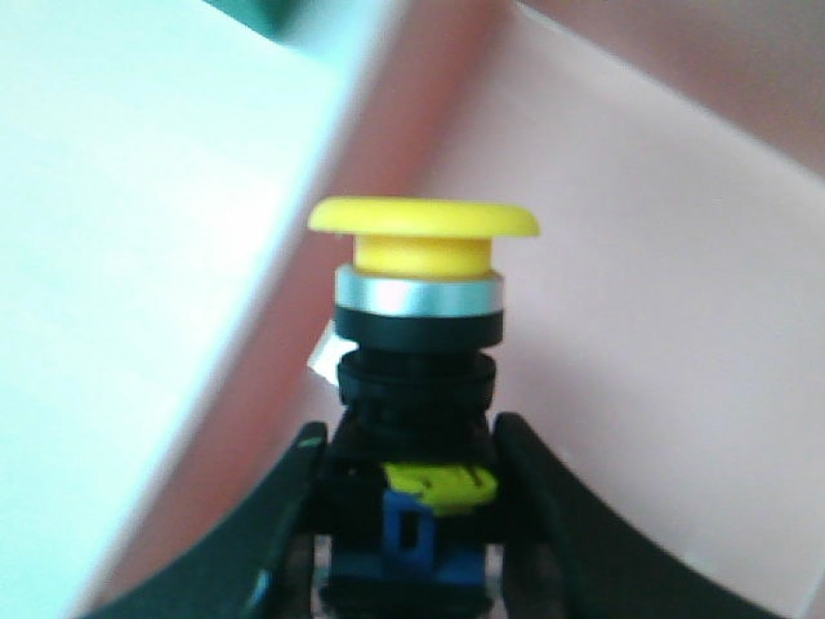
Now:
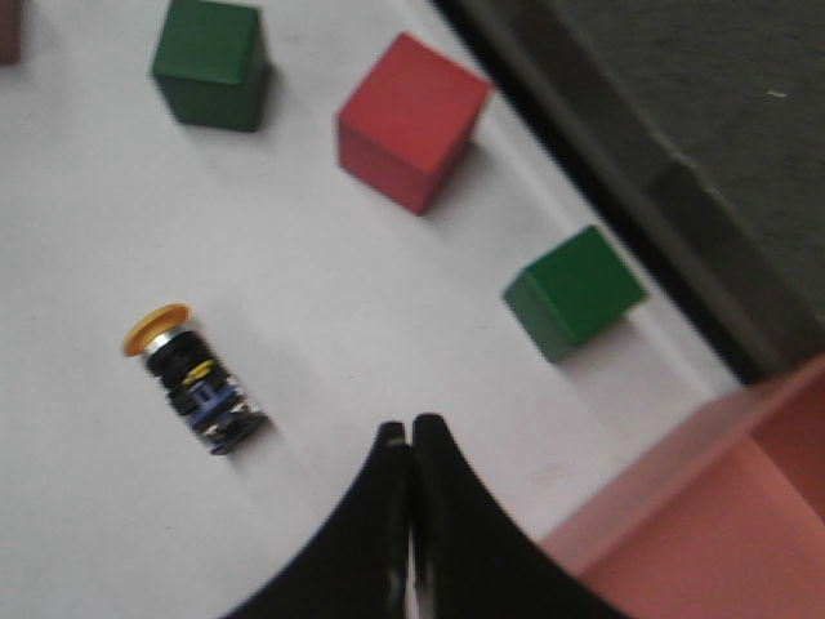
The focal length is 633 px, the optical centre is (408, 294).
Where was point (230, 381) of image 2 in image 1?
out of view
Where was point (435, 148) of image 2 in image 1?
out of view
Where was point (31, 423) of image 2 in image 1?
out of view
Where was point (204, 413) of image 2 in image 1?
out of view
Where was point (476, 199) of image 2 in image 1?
out of view
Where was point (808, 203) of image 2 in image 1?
out of view
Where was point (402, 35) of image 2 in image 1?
out of view
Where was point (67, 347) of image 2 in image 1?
out of view
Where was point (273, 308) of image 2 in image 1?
out of view
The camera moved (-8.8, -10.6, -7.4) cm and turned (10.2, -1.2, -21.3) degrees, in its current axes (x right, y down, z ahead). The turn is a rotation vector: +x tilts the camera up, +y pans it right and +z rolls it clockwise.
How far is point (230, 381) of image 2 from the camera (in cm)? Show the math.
Same point in image 1: out of view, so can't triangulate
Depth by eye: about 31.5 cm
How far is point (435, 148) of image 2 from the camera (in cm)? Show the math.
Same point in image 1: out of view, so can't triangulate
Depth by eye: about 32.3 cm
